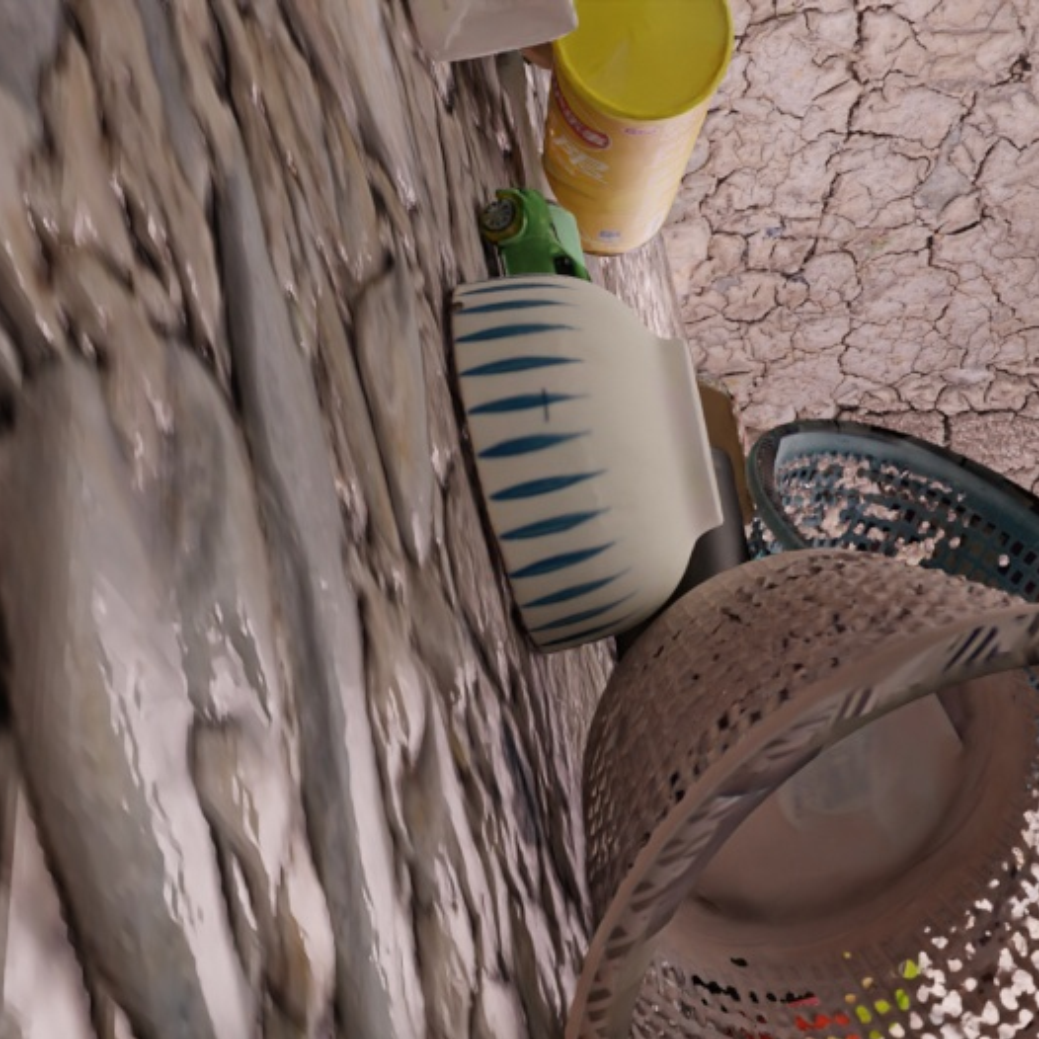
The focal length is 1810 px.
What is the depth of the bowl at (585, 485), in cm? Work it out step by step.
Edges: (542, 274), (616, 636)
Actual size ≈ 11.4 cm
Size in pixels = √((616 − 542)² + (636 − 274)²) = 369 px
Distance from the camera = focal length × actual size / size in pixels = 1810 × 11.4 / 369 = 55.9 cm
